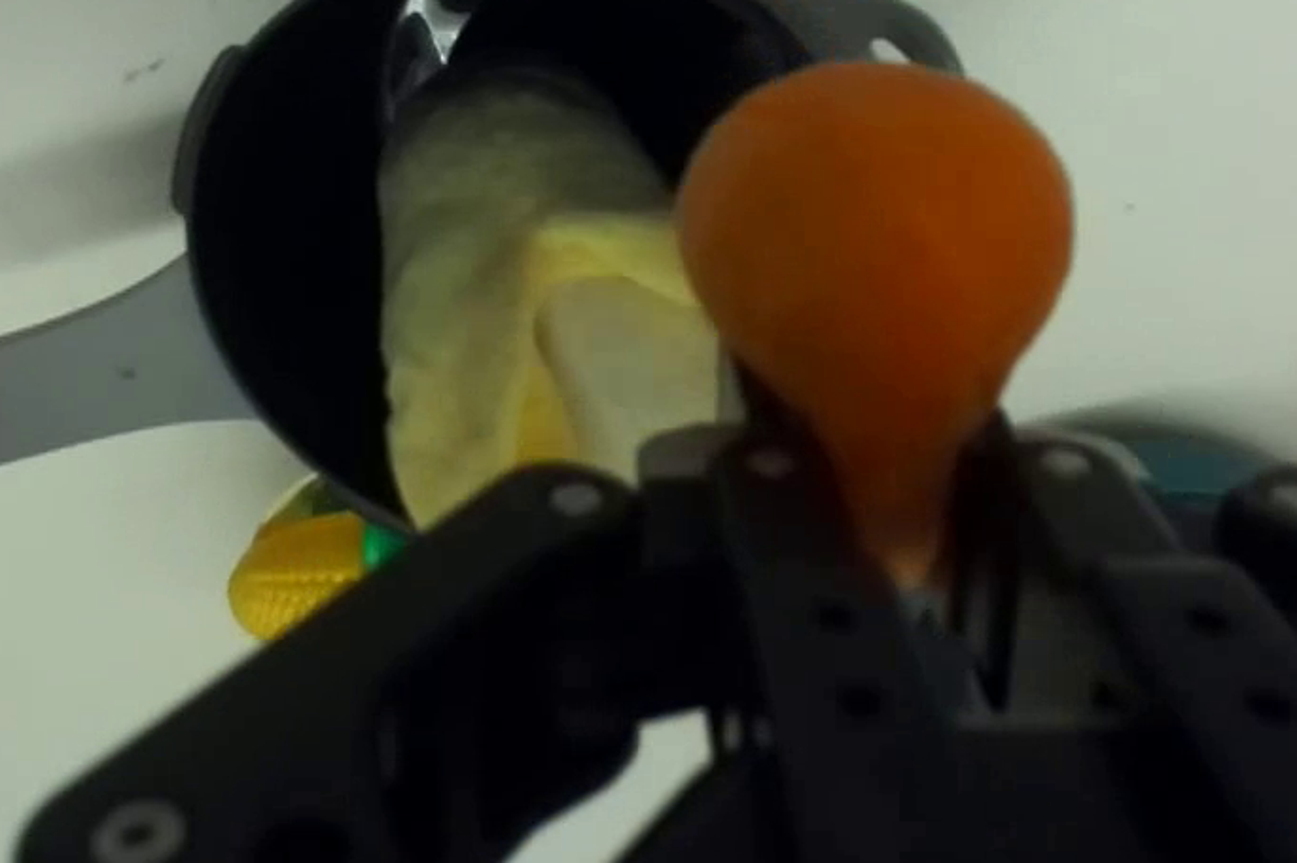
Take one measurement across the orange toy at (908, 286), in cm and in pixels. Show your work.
Actual span ≈ 3.7 cm
Edges: (770, 383), (1065, 178)
Span in the image = √((1065 − 770)² + (383 − 178)²) = 359 px
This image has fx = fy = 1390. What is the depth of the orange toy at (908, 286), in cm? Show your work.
Distance = focal length × actual span ÷ span in the image = 1390 × 3.7 ÷ 359 = 14.3 cm
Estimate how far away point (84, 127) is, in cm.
31.2
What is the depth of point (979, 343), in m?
0.14
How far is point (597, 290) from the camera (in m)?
0.20
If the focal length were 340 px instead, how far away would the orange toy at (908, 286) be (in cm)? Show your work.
Distance = focal length × actual span ÷ span in the image = 340 × 3.7 ÷ 359 = 3.5 cm
